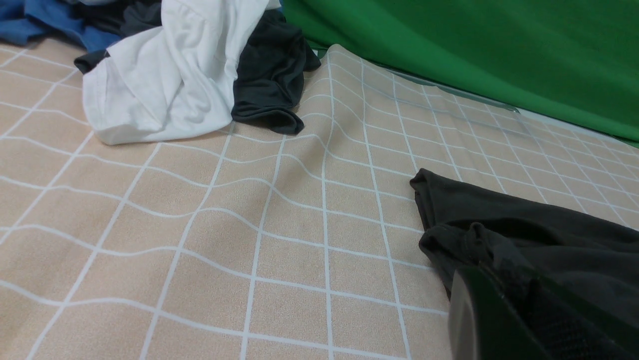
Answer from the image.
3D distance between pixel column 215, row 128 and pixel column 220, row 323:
196 mm
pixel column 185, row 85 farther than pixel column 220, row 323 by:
146 mm
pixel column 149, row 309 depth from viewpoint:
255 mm
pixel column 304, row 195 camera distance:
372 mm
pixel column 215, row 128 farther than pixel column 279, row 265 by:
98 mm
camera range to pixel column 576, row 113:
664 mm
